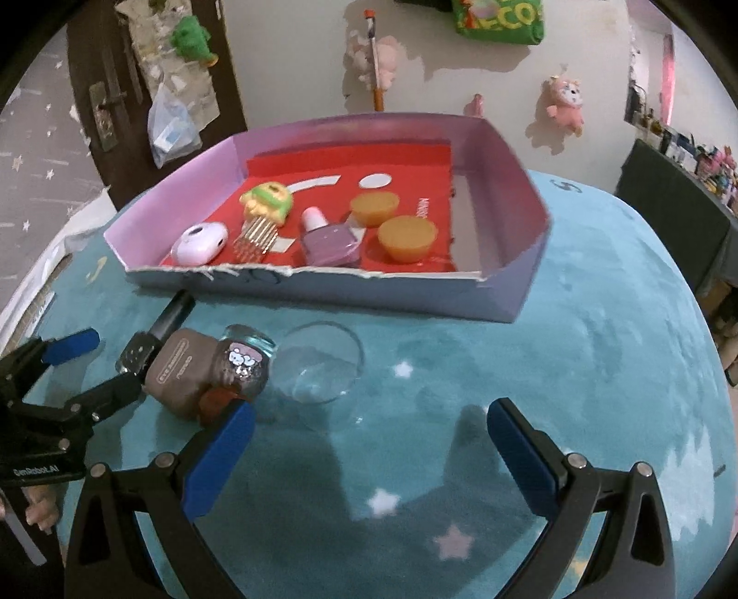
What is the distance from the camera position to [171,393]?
0.118 meters

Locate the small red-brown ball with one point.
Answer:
[217, 401]

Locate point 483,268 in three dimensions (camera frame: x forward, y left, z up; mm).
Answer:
(174, -75, 34)

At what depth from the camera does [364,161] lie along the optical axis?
28.0 cm

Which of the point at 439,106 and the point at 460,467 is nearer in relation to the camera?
the point at 460,467

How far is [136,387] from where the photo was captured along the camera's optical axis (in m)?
0.123

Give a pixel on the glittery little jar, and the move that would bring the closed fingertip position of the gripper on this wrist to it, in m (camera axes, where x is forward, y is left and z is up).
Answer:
(242, 364), offset (-0.011, 0.058, 0.016)

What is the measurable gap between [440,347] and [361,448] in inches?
2.51

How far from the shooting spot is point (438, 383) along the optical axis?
12.9 cm

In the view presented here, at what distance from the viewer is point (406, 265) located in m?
0.178

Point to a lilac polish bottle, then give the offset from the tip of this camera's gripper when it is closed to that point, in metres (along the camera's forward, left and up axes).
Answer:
(328, 240), offset (0.046, 0.028, 0.088)

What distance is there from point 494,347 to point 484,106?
1.169m

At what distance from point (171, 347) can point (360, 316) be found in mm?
114

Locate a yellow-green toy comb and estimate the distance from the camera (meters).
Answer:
[268,203], 0.208 meters

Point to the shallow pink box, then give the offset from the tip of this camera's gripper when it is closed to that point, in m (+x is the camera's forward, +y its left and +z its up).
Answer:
(521,184), offset (0.000, -0.084, 0.112)

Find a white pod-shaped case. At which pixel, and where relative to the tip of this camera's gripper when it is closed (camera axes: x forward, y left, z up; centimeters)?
[201, 242], offset (5.8, 13.3, 9.7)

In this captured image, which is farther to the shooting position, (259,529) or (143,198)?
(143,198)

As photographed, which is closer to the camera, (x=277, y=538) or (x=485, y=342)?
(x=277, y=538)

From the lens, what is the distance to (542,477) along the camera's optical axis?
0.061 meters

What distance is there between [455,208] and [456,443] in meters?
0.190

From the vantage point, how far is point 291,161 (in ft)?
0.964

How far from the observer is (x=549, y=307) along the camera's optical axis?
5.90 inches

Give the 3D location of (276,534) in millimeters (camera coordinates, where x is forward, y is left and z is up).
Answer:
(90, 39, -91)
